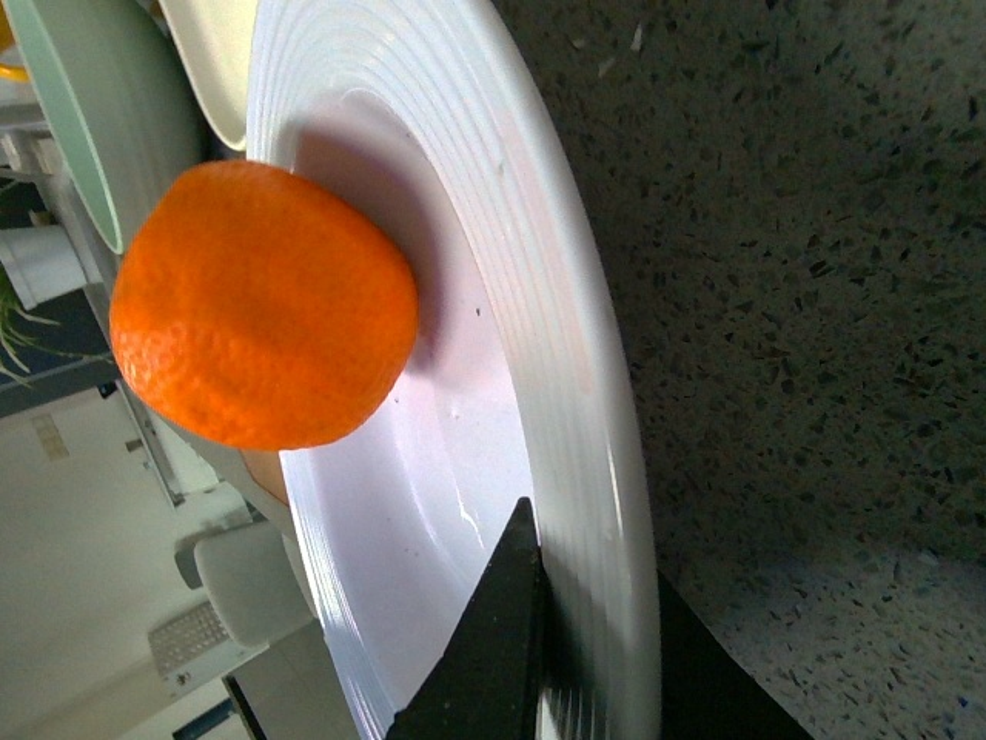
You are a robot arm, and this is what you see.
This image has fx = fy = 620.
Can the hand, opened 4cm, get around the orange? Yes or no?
No
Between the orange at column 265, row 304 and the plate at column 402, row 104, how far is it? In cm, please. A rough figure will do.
Roughly 5cm
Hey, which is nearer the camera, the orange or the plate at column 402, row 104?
The plate
